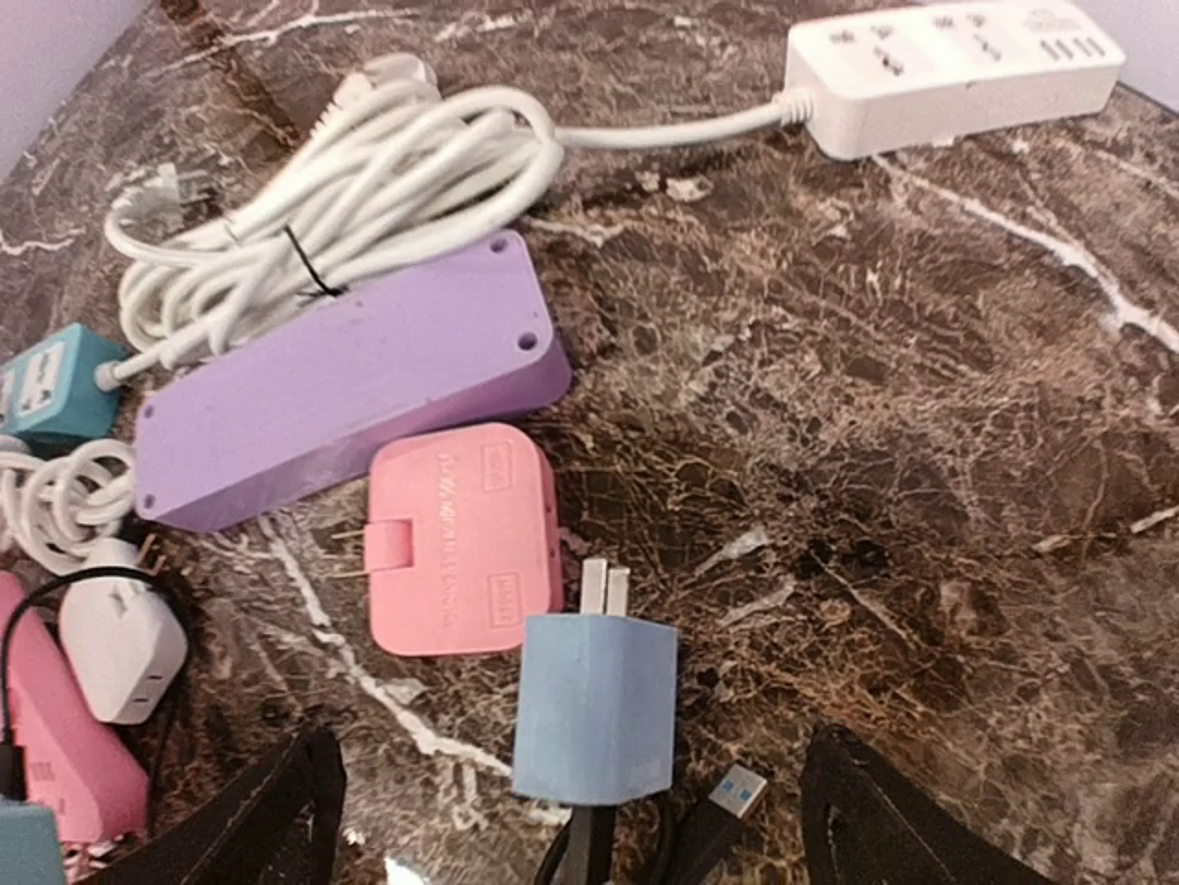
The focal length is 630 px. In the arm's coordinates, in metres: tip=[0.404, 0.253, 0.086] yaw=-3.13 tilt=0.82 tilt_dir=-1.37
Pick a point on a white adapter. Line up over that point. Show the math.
White adapter: pixel (124, 644)
Where the gripper would land: (605, 742)
Offset right in the picture ≈ -0.181 m
Offset up in the picture ≈ 0.011 m
Picture right, in the arm's axes = (cos(yaw), sin(yaw)) = (cos(-3.13), sin(-3.13)) = (-1.000, -0.012)
Picture up, in the arm's axes = (-sin(yaw), cos(yaw)) = (0.012, -1.000)
Move = offset right · picture right + offset up · picture up = -0.181 · (-1.000, -0.012) + 0.011 · (0.012, -1.000) = (0.181, -0.009) m
Goal = tip + move = (0.404, 0.253) + (0.181, -0.009) = (0.585, 0.244) m
Distance to move = √(0.181² + (-0.009)²) = 0.181 m
Already lined up (within 0.02 m)? 0.181 ≥ 0.02, so no
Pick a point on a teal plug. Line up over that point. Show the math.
Teal plug: pixel (56, 406)
Where the gripper would land: (605, 742)
Offset right in the picture ≈ -0.246 m
Offset up in the picture ≈ 0.108 m
Picture right, in the arm's axes = (cos(yaw), sin(yaw)) = (cos(-3.13), sin(-3.13)) = (-1.000, -0.012)
Picture up, in the arm's axes = (-sin(yaw), cos(yaw)) = (0.012, -1.000)
Move = offset right · picture right + offset up · picture up = -0.246 · (-1.000, -0.012) + 0.108 · (0.012, -1.000) = (0.247, -0.105) m
Goal = tip + move = (0.404, 0.253) + (0.247, -0.105) = (0.651, 0.148) m
Distance to move = √(0.247² + (-0.105)²) = 0.268 m
Already lined up (within 0.02 m)? 0.268 ≥ 0.02, so no
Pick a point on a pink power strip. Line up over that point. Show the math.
Pink power strip: pixel (83, 775)
Where the gripper would land: (605, 742)
Offset right in the picture ≈ -0.188 m
Offset up in the picture ≈ -0.040 m
Picture right, in the arm's axes = (cos(yaw), sin(yaw)) = (cos(-3.13), sin(-3.13)) = (-1.000, -0.012)
Picture up, in the arm's axes = (-sin(yaw), cos(yaw)) = (0.012, -1.000)
Move = offset right · picture right + offset up · picture up = -0.188 · (-1.000, -0.012) + (-0.040) · (0.012, -1.000) = (0.188, 0.042) m
Goal = tip + move = (0.404, 0.253) + (0.188, 0.042) = (0.592, 0.295) m
Distance to move = √(0.188² + 0.042²) = 0.193 m
Already lined up (within 0.02 m)? 0.193 ≥ 0.02, so no
